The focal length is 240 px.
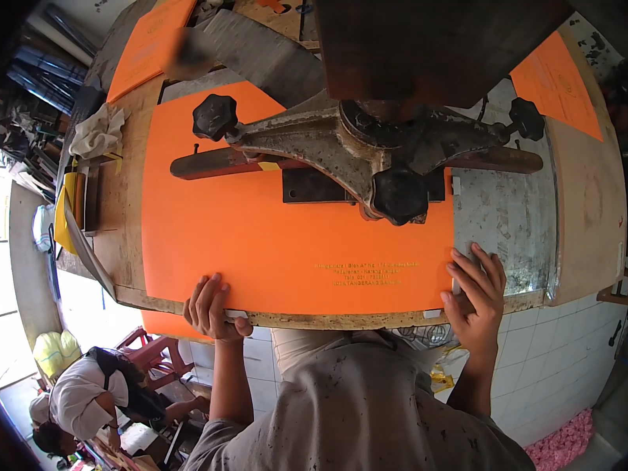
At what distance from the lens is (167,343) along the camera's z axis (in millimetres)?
1099

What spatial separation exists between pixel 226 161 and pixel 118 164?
335 mm

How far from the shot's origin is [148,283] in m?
0.359

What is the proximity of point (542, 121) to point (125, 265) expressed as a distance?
24.74 inches

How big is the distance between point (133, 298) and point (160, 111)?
0.363 m

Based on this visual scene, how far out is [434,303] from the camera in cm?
30.6

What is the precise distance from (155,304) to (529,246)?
0.662 meters

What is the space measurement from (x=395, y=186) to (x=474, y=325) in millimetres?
267

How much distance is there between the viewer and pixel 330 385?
1.031 ft

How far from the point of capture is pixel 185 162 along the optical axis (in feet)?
0.845

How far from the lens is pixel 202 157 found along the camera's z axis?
0.252 metres

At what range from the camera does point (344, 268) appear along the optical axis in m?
0.317

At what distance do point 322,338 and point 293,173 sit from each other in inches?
16.71

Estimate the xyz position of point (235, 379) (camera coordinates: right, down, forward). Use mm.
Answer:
(-154, 273, 384)

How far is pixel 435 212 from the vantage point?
29.9cm

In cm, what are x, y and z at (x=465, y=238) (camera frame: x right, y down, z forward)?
(21.7, 0.5, 29.8)

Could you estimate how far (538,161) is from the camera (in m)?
0.203

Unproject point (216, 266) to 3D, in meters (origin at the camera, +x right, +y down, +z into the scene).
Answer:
(-0.147, 0.046, 0.339)
